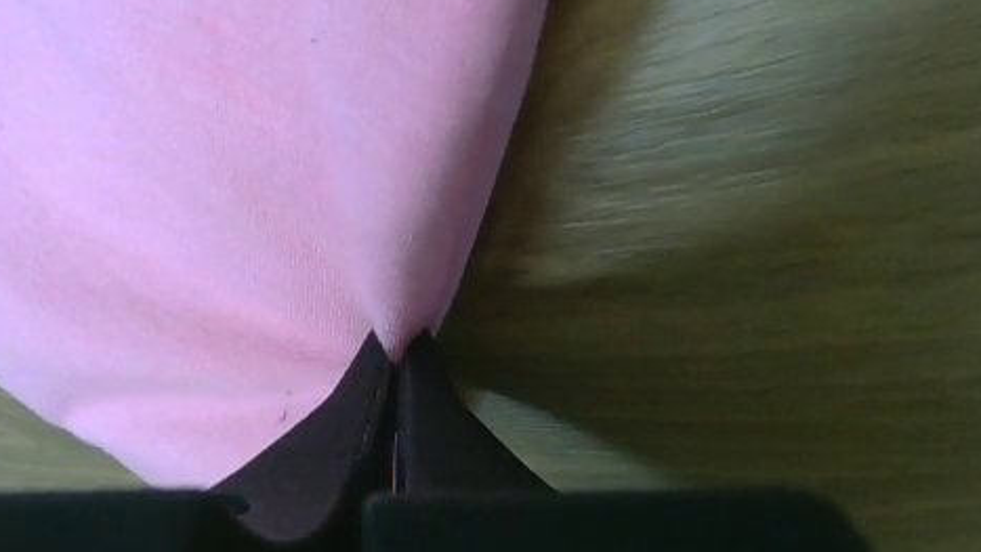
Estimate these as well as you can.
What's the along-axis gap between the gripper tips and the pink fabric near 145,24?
4.9 cm from the fingertips.

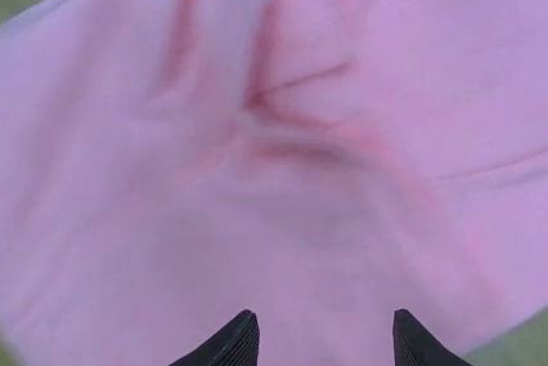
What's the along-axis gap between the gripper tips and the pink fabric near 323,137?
11.2 cm from the fingertips.

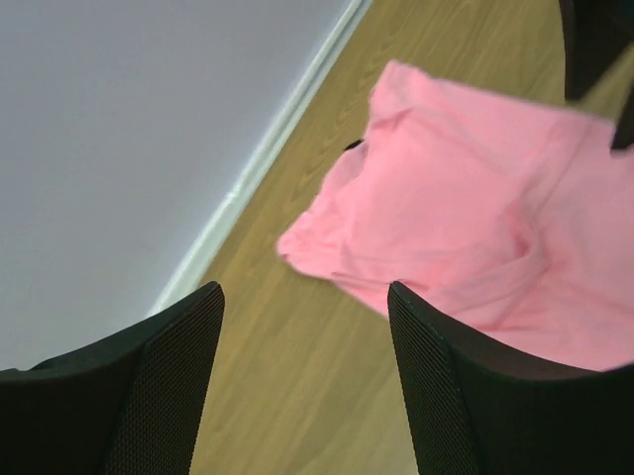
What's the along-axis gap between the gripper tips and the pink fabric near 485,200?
16.0 cm from the fingertips.

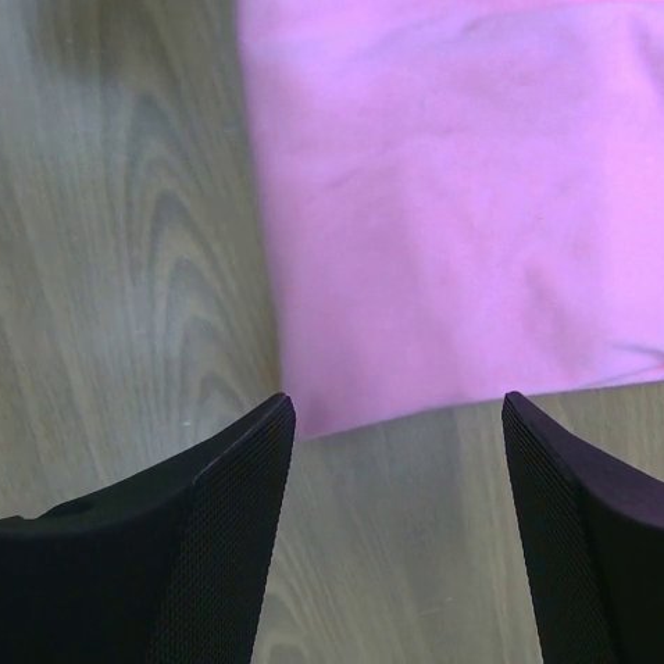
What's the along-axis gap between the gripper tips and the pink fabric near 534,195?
8.1 cm from the fingertips.

